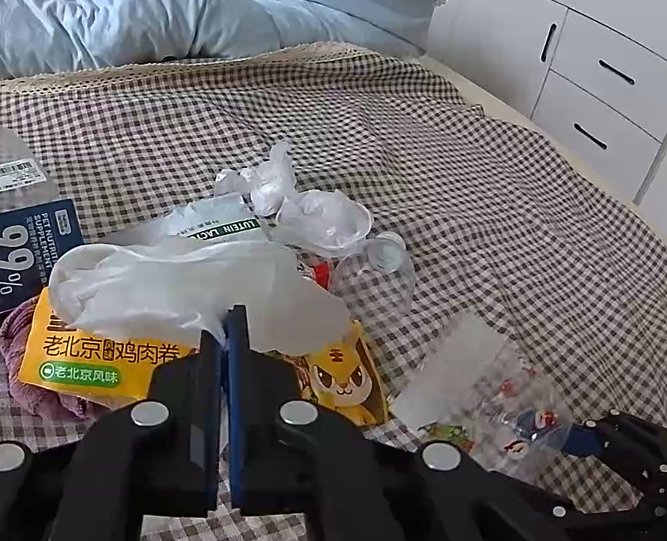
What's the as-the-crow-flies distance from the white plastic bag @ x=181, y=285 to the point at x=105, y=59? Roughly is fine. 53 cm.
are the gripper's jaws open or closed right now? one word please closed
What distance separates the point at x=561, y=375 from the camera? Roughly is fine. 37 cm.
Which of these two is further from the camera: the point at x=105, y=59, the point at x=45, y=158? The point at x=105, y=59.
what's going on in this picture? a black gripper is over a checkered cloth scattered with plastic bags, food wrappers and other packaging, with blue bedding and white drawers behind.
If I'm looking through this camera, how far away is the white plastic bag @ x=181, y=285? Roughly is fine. 13 cm.
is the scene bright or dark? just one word bright
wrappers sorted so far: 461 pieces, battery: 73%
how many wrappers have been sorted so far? 461 pieces have been sorted so far.
